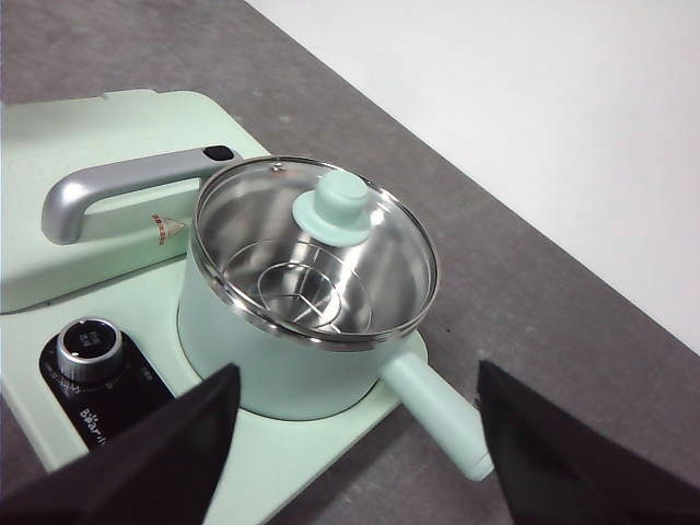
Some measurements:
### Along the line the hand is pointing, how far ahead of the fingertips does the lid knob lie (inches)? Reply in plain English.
The fingertips would come level with the lid knob after a forward move of 6.5 inches.

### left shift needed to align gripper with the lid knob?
yes

